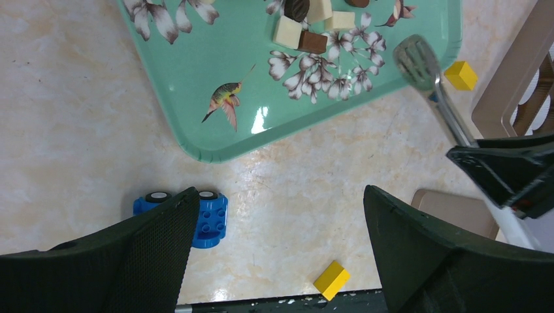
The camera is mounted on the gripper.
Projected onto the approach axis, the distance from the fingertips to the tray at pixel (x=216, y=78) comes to 17.0 cm.
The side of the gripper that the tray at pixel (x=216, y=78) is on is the left.
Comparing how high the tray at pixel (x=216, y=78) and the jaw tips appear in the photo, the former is higher.
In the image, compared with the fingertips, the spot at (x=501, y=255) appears lower.
